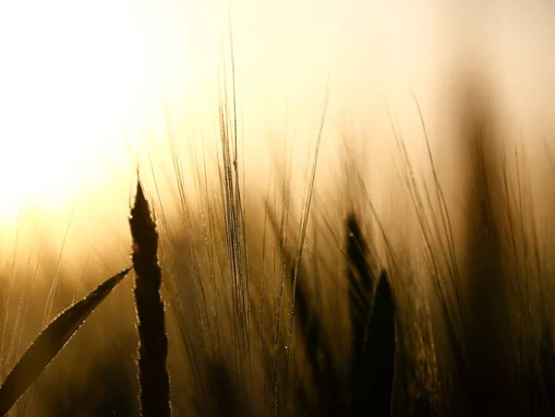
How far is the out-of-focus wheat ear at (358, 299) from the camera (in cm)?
73.0
